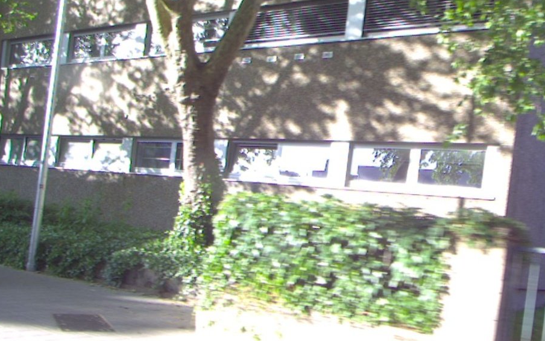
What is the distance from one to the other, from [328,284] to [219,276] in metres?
1.31

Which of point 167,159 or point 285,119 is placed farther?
point 167,159

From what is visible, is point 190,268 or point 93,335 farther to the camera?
point 190,268

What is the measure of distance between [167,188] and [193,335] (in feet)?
40.3

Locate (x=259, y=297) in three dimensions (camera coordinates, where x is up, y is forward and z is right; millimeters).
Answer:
(-1202, 5862, -127)

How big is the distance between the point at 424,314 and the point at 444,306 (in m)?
0.18

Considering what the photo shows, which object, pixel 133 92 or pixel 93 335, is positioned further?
pixel 133 92

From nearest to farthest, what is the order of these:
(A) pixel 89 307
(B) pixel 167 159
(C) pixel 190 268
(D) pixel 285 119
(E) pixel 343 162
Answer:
(A) pixel 89 307 < (C) pixel 190 268 < (E) pixel 343 162 < (D) pixel 285 119 < (B) pixel 167 159

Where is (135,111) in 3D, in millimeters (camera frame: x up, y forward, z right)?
(1822, 21269, -4502)

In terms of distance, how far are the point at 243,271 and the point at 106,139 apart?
17729mm

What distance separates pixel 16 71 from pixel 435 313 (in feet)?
81.7

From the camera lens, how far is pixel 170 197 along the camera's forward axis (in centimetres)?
1961

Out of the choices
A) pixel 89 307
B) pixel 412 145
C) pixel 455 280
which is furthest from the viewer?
pixel 412 145

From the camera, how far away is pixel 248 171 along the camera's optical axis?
19.7m

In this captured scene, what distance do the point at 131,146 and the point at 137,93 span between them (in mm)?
1702

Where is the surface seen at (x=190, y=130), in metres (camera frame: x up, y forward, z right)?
(0.74, 12.62, -1.62)

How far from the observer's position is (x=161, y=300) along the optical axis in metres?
10.6

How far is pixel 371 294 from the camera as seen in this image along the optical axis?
5.14 meters

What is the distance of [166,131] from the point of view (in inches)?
793

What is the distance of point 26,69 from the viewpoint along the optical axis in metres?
25.9

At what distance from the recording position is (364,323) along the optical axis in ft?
16.6

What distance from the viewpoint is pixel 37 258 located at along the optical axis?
13.4m

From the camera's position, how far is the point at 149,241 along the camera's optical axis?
13.4m
